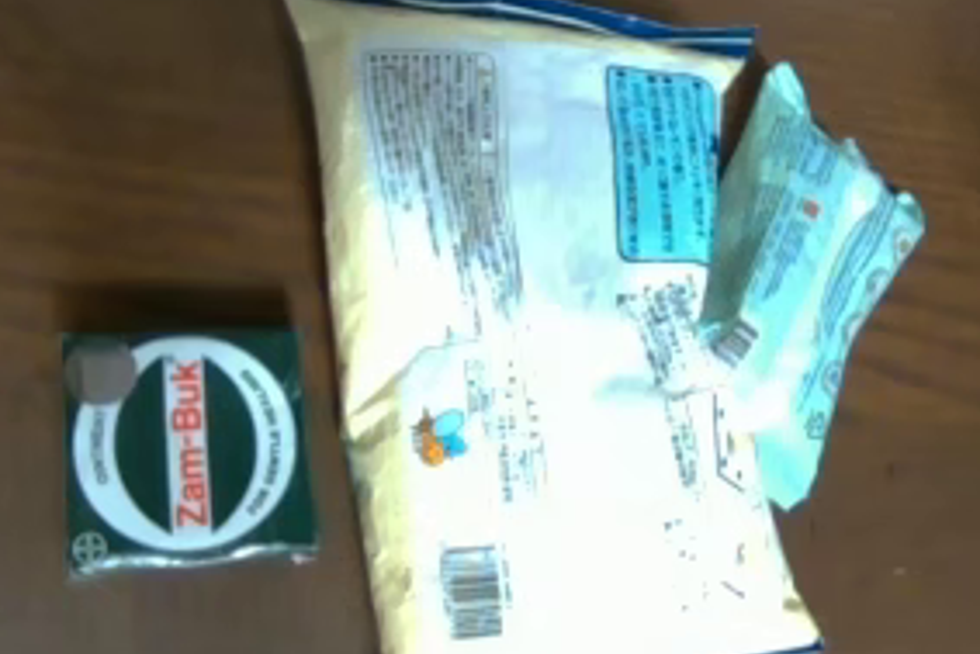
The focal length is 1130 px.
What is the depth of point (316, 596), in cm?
32.2
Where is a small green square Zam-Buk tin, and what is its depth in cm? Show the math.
Location: (188, 399)
Endpoints: (70, 456), (305, 447)
Size in pixels = sqrt((305 - 70)**2 + (456 - 447)**2) = 235 px
Actual size ~ 5.9 cm
Distance from the camera = focal length * actual size / size in pixels = 1130 * 5.9 / 235 = 28.4 cm
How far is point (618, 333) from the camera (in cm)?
30.1
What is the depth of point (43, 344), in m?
0.308
